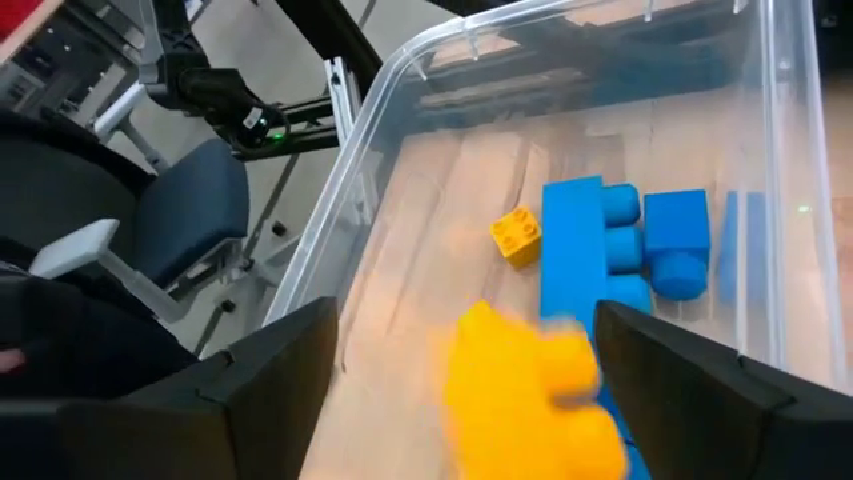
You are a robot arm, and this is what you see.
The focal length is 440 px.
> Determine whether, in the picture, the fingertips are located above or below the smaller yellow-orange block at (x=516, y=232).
The fingertips appear below the smaller yellow-orange block at (x=516, y=232) in the picture.
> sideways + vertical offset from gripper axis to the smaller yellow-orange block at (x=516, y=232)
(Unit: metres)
The alignment correction needed for the smaller yellow-orange block at (x=516, y=232) in gripper coordinates is 0.052 metres right and 0.045 metres down.
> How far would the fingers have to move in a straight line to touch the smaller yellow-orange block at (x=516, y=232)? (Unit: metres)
The distance separating the smaller yellow-orange block at (x=516, y=232) from the fingertips is 0.202 metres.
